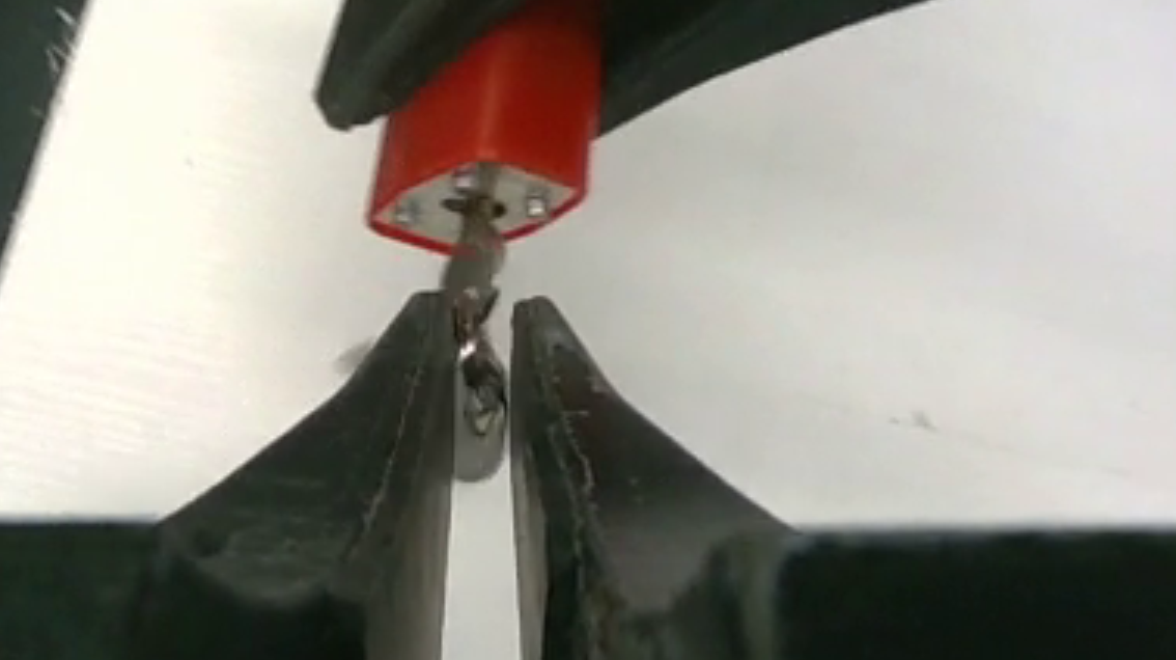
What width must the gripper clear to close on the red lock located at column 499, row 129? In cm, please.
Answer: Around 2.3 centimetres.
